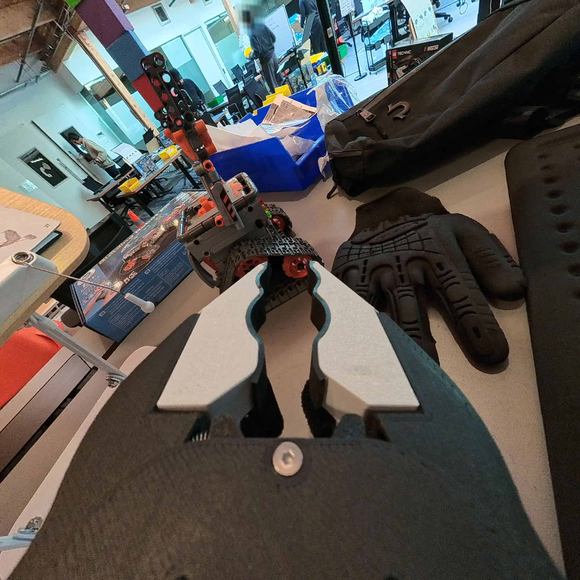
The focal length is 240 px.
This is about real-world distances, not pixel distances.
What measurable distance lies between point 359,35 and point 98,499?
20.745ft

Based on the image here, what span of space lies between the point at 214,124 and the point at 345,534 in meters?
3.729

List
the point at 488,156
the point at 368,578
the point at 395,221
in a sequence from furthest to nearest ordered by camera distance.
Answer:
the point at 488,156
the point at 395,221
the point at 368,578

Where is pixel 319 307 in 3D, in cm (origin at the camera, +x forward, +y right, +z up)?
(10.0, 1.2, -0.7)

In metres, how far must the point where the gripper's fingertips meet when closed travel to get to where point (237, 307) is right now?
0.063

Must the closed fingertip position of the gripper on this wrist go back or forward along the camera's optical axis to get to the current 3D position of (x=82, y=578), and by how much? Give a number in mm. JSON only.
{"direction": "back", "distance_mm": 115}

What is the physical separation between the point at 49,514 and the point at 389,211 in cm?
31.8

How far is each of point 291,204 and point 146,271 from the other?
26.8cm

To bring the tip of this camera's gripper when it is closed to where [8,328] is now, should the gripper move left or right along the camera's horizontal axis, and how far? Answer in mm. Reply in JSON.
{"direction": "left", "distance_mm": 198}

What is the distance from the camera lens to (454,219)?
0.230 metres

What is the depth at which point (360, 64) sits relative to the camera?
13.994ft

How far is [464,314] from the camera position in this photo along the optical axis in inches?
6.71

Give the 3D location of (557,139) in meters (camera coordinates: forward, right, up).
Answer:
(0.242, 0.266, 0.150)

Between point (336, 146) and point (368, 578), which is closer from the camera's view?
point (368, 578)

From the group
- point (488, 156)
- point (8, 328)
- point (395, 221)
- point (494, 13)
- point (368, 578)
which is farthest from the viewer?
point (494, 13)

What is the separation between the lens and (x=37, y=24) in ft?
13.622

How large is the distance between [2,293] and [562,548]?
1.124 ft

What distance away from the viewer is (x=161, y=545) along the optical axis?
1.54 inches

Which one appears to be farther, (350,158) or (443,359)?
(350,158)

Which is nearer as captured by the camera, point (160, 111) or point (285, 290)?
point (160, 111)

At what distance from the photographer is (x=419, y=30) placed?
4.829 ft

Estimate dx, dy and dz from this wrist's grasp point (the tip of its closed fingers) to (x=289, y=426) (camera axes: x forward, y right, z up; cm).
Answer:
(4.7, 0.0, -12.6)

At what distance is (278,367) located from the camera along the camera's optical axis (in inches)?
9.38

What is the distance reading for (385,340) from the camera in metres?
0.082

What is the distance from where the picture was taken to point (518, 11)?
0.295 meters

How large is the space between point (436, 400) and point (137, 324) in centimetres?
44.5

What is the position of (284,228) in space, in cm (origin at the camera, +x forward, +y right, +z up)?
(36.9, -0.8, 9.3)
